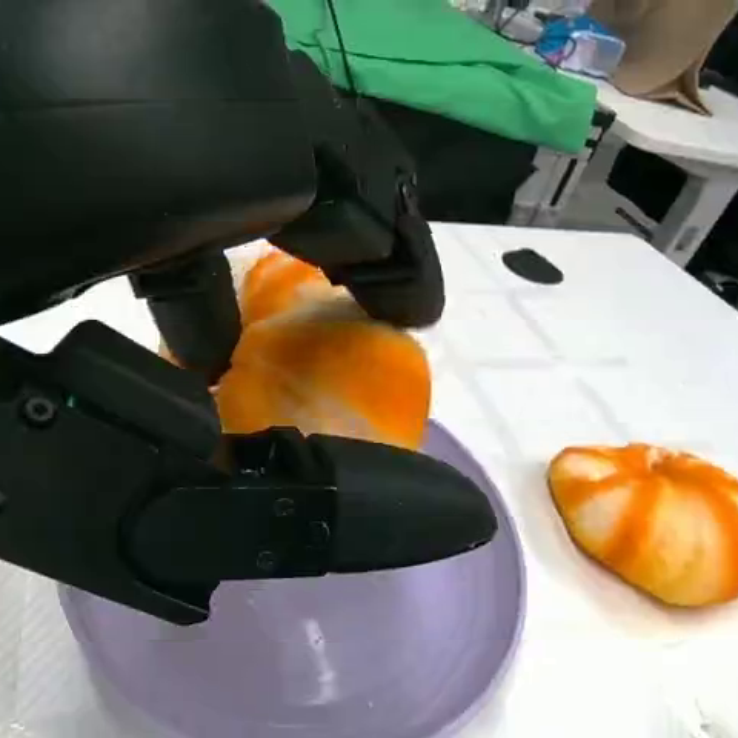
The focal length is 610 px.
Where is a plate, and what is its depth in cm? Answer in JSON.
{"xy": [334, 663], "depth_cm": 23.7}
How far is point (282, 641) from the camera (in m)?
0.240
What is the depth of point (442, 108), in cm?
68.9
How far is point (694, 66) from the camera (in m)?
0.962
